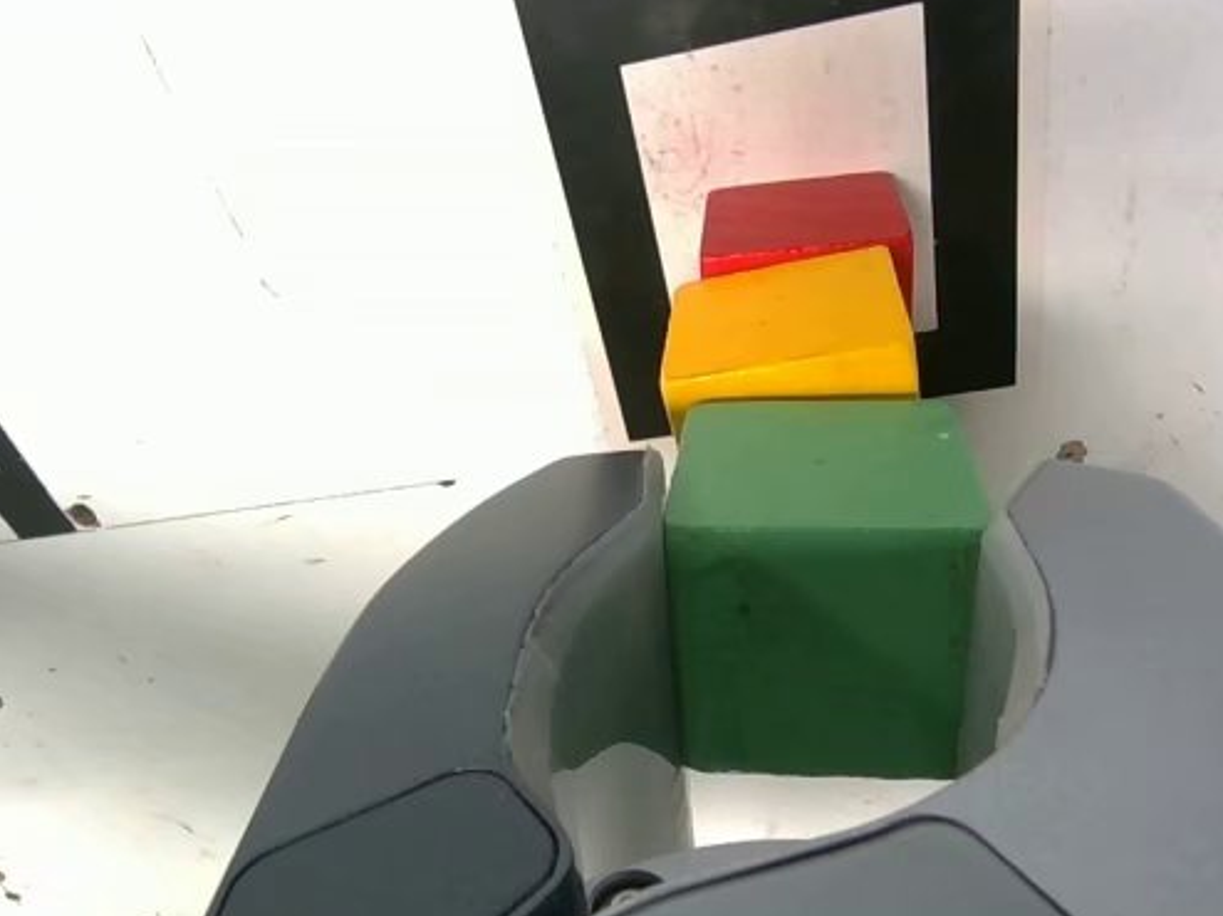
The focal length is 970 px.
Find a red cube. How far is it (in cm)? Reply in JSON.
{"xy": [761, 226], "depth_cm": 19.0}
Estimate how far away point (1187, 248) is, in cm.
21.3
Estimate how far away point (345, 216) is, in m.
0.221
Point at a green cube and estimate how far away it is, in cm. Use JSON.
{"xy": [872, 548], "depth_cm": 11.0}
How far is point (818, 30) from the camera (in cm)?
19.2
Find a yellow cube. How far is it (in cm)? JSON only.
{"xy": [800, 328], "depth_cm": 15.5}
